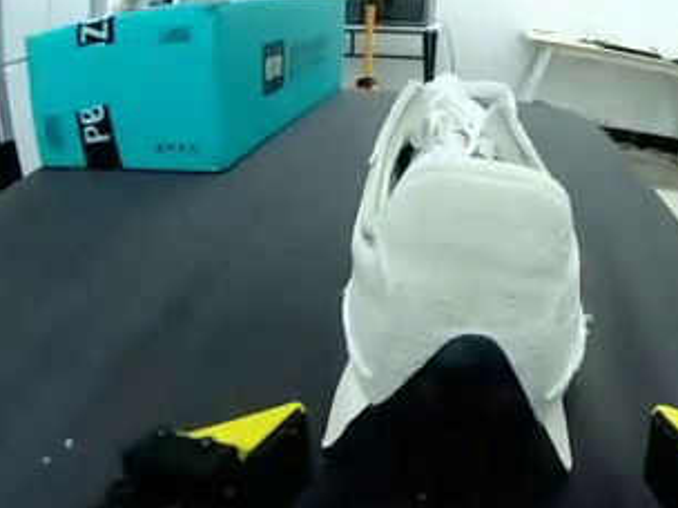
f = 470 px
The photo places the point at <456, 333> at a depth of 11 cm.
A straight line from the point at <672, 199> to the point at <456, 333> would be 267 cm long.
From the viewpoint of this photo, the point at <645, 76> is 261 cm away.
Straight-line distance, the point at <618, 299> to the point at <672, 12>: 332 cm.
Along the camera's viewing axis, the point at <634, 101> is 273 cm out.
The z-distance from the camera to the point at <618, 299> is 23 cm.
Between the point at <672, 199> and the point at <291, 70>, the one that lies farther from the camera is the point at <672, 199>.
The distance from the camera to the point at <672, 12> is 227 cm.
